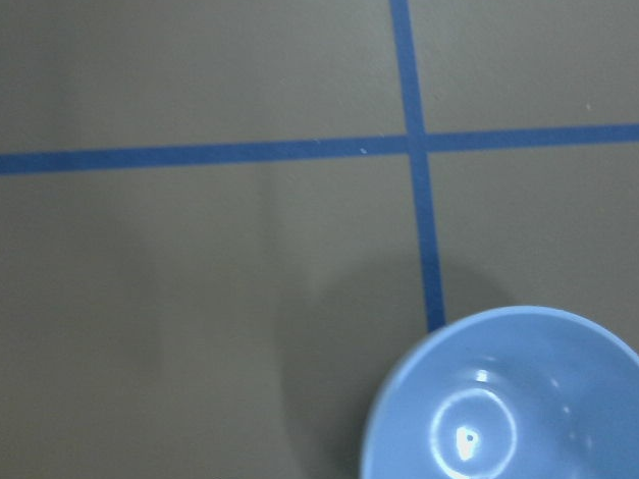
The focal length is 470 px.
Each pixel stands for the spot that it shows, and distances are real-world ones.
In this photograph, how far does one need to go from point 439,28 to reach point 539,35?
5.7 cm

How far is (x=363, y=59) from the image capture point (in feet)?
0.819

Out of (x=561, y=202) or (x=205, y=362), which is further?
(x=561, y=202)

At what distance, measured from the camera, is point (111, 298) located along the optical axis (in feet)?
0.746

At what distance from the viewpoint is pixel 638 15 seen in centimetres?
26.8

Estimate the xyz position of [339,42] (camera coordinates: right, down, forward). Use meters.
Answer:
(0.011, -0.104, 0.249)

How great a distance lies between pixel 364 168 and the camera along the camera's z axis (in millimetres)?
245

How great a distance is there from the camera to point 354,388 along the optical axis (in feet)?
0.785

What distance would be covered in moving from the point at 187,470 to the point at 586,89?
0.950 ft

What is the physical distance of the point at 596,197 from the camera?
0.257m

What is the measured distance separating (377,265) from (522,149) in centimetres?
10.1

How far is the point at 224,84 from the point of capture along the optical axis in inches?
9.48

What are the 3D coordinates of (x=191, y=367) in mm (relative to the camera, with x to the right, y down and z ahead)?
(-62, 62, 229)

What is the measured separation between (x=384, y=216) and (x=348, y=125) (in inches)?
2.00

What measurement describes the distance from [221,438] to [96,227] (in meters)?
0.119

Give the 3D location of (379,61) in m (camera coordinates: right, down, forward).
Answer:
(0.032, -0.094, 0.251)

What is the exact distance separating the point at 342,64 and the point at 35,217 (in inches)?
6.71

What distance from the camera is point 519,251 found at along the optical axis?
250 mm

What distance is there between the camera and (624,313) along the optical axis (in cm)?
25.4
